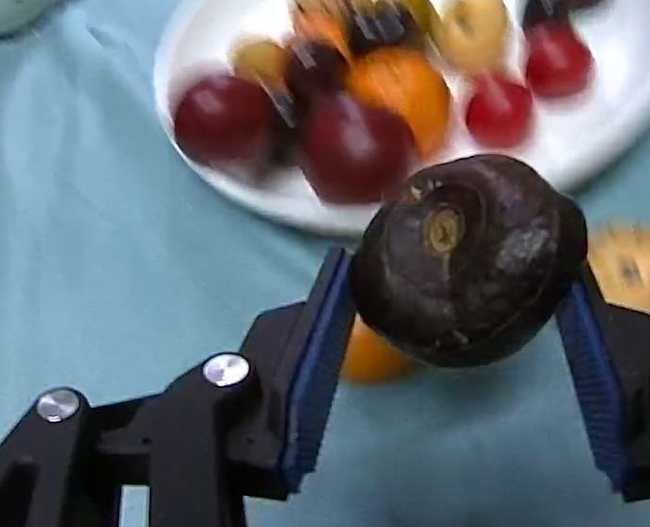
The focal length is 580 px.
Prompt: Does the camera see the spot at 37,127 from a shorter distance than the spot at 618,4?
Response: No.

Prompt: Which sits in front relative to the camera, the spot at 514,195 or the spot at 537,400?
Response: The spot at 514,195.

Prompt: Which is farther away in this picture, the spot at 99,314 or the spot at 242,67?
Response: The spot at 242,67.

